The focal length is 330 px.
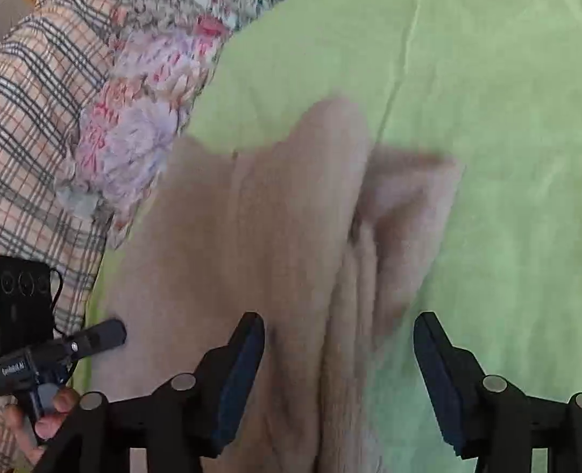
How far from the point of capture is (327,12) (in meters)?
0.293

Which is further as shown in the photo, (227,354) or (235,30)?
(235,30)

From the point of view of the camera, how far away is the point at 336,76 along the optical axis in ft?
0.846

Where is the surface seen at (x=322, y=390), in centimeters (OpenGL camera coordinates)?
(1.0, -5.7, -11.3)

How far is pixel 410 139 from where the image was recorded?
18.1 centimetres

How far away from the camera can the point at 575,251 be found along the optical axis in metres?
0.098

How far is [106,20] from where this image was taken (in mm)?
468

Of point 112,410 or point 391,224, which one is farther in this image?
point 391,224

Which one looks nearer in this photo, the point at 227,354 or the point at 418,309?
the point at 227,354

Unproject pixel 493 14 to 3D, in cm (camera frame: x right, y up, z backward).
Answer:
(13.5, 15.9, -16.2)

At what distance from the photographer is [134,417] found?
72 millimetres

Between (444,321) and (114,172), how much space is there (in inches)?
21.33

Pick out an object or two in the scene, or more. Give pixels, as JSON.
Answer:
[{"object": "bunched sweater", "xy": [288, 256]}]

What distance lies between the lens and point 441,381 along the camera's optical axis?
0.080 metres

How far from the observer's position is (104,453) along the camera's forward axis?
0.181 feet

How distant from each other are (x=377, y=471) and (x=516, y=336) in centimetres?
7.7

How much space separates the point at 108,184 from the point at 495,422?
1.967 ft

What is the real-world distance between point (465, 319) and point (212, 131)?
35.1cm
